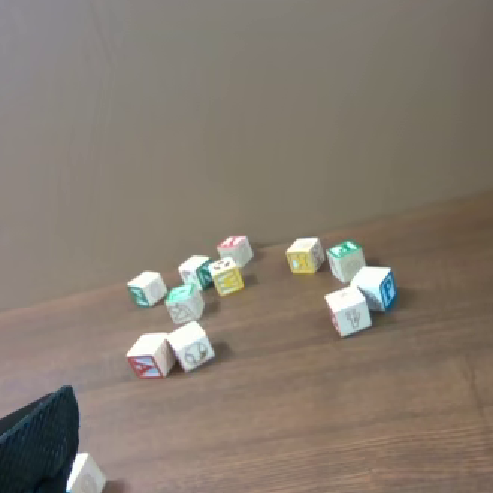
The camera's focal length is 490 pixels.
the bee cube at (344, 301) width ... 3.1 cm
